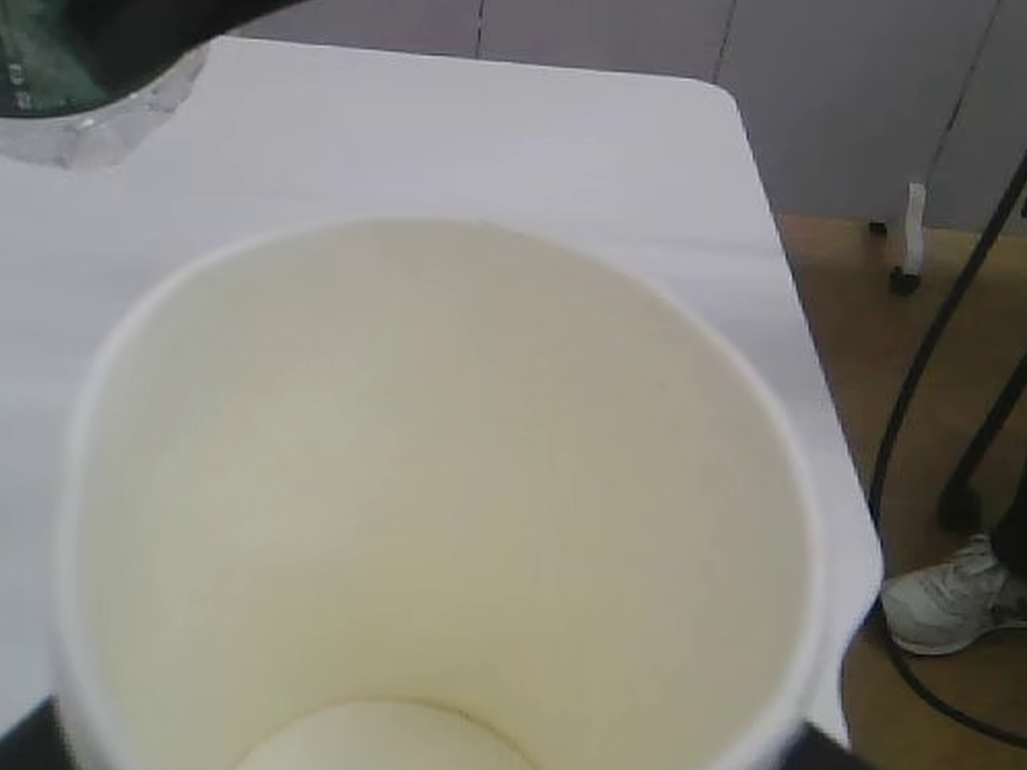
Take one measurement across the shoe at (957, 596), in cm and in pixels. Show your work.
Actual span ~ 17.0 cm
Edges: (887, 616), (1018, 580)
Span in pixels = sqrt((1018 - 887)**2 + (616 - 580)**2) = 136 px
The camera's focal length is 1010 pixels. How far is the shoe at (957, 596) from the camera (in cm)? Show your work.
Distance from the camera = focal length * actual span / span in pixels = 1010 * 17.0 / 136 = 126.2 cm
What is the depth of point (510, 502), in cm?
12.6
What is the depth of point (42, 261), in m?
0.428
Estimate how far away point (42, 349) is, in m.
0.381
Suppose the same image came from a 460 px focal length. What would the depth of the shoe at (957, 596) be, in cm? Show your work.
Distance from the camera = focal length * actual span / span in pixels = 460 * 17.0 / 136 = 57.5 cm
